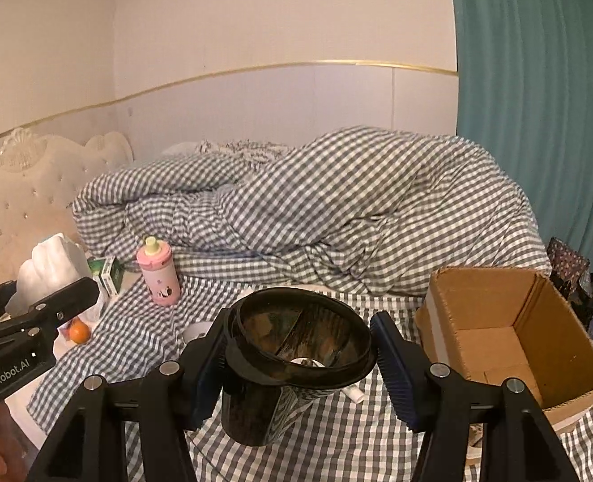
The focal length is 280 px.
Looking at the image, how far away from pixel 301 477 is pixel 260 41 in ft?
5.119

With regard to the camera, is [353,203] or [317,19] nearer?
[353,203]

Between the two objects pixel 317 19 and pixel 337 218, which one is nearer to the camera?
pixel 337 218

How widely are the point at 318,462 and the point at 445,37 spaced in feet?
5.087

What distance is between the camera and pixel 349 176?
20.38 inches

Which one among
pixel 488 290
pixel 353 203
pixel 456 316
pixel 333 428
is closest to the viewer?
pixel 333 428

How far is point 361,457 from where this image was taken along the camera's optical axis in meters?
0.274

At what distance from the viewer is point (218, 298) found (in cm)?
59.7

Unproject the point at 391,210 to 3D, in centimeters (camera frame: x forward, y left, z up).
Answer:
(53.6, -19.2, 6.2)

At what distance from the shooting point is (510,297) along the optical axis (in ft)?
1.240

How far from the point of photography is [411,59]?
1003mm

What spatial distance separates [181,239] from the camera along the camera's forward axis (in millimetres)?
642

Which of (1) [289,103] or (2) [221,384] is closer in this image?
(2) [221,384]

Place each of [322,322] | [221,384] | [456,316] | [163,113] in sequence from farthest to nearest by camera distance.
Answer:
[163,113]
[456,316]
[322,322]
[221,384]

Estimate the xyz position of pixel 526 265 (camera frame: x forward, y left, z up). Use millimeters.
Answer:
(448, -501, -52)

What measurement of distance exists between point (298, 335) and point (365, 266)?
0.440m

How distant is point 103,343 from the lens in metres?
0.455

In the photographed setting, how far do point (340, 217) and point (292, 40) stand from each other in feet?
3.539

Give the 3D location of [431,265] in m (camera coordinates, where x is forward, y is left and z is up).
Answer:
(0.491, -0.261, -0.048)

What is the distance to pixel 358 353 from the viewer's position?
0.104 metres

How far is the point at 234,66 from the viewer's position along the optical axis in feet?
3.933

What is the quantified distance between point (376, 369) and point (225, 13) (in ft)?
5.337

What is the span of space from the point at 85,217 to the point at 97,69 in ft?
4.504
